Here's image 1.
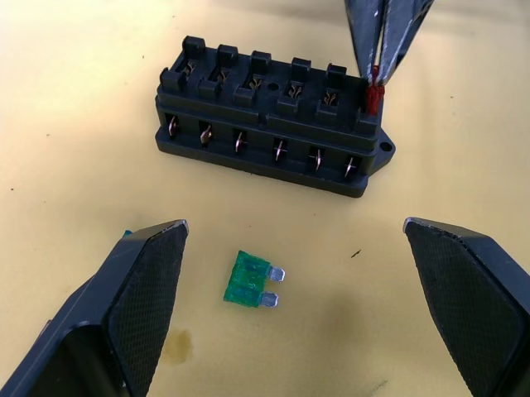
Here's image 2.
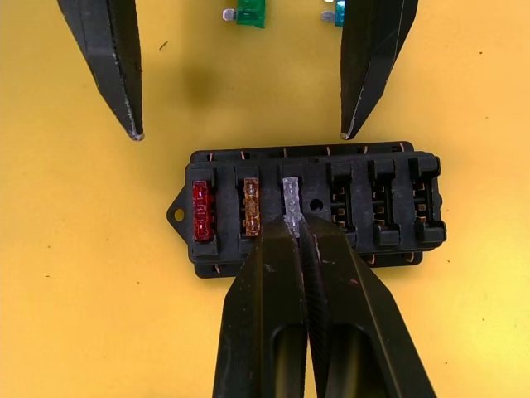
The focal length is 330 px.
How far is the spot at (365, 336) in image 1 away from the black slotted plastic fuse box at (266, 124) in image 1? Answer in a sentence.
The estimated distance from the black slotted plastic fuse box at (266, 124) in image 1 to the spot at (365, 336) in image 1 is 9 cm.

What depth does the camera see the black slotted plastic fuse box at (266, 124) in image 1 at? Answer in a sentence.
Along the camera's viewing axis, the black slotted plastic fuse box at (266, 124) in image 1 is 13 cm out.

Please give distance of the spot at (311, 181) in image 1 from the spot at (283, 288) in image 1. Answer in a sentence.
Measured in 3D, the distance from the spot at (311, 181) in image 1 to the spot at (283, 288) in image 1 is 5 cm.

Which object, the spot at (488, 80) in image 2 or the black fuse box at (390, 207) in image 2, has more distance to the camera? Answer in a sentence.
Comparing how far the spot at (488, 80) in image 2 and the black fuse box at (390, 207) in image 2 are from the camera, the farther is the spot at (488, 80) in image 2.

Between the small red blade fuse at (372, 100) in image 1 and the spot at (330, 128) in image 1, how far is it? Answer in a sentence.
The direct distance between the spot at (330, 128) in image 1 and the small red blade fuse at (372, 100) in image 1 works out to 2 cm.

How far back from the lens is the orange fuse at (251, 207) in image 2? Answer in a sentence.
The image puts the orange fuse at (251, 207) in image 2 at a depth of 11 cm.

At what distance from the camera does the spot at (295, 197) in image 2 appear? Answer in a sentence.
The range from the camera to the spot at (295, 197) in image 2 is 11 cm.

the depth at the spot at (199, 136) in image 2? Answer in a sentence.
The spot at (199, 136) in image 2 sits 14 cm from the camera.

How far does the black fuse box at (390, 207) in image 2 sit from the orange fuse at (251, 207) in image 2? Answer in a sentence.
The Euclidean distance from the orange fuse at (251, 207) in image 2 to the black fuse box at (390, 207) in image 2 measures 5 cm.

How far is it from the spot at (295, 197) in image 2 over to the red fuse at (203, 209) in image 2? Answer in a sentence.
The Euclidean distance from the spot at (295, 197) in image 2 to the red fuse at (203, 209) in image 2 measures 3 cm.

